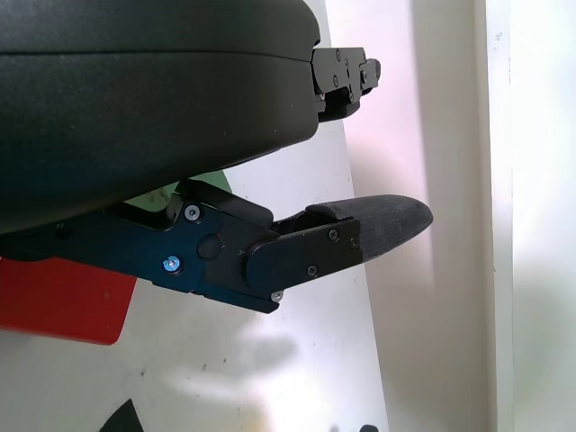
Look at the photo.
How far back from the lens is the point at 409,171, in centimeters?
56.0 centimeters
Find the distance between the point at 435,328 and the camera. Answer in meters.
0.612 meters
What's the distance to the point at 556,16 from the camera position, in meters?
0.437 meters
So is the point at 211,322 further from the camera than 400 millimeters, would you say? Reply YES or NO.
NO
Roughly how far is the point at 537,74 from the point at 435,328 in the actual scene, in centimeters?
42.0 centimeters
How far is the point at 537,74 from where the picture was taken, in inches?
18.0 inches
